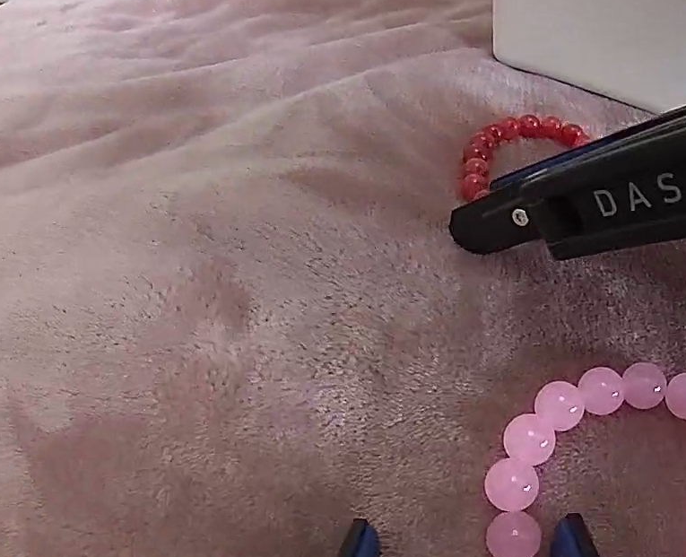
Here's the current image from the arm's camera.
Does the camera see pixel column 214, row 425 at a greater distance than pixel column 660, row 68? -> No.
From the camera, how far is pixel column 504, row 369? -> Roughly 127 mm.
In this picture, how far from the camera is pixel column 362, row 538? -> Roughly 94 mm.
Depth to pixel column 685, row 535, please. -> Roughly 90 mm.
